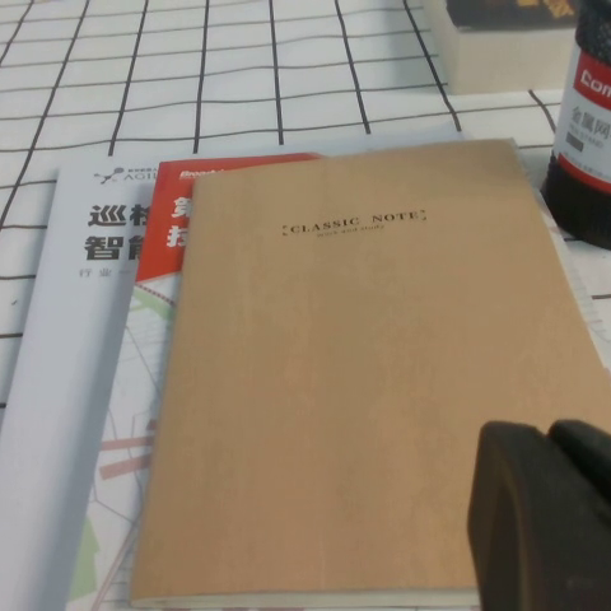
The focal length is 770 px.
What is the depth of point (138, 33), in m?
0.563
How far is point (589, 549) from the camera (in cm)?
8.0
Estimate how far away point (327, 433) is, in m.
0.252
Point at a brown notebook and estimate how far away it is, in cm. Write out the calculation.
Pixel: (372, 369)
Edges: (166, 374), (606, 372)
Size in pixels = √((606 − 166)² + (374 − 372)²) = 440 px
Real size ≈ 15.0 cm
Depth = focal length × real size ÷ size in pixels = 770 × 15.0 ÷ 440 = 26.2 cm
